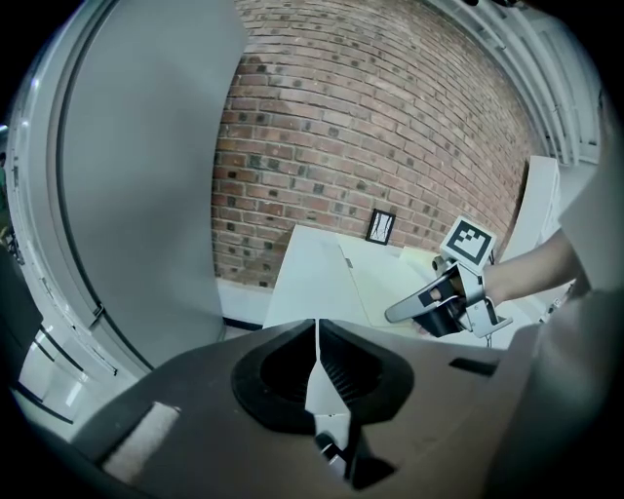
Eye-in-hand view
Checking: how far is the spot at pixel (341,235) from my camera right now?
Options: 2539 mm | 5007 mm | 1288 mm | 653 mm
653 mm
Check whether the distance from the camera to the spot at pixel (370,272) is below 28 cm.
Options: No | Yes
No
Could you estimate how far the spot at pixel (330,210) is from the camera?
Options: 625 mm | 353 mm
625 mm
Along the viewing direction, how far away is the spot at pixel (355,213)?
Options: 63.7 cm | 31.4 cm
63.7 cm
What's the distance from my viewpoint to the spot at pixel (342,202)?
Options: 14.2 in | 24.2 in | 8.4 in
24.2 in
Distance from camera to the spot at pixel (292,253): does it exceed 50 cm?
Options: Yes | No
No
